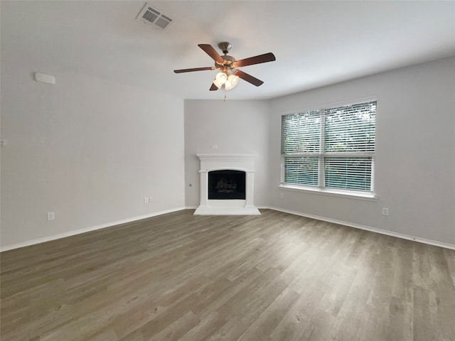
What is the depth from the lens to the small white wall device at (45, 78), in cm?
275.2
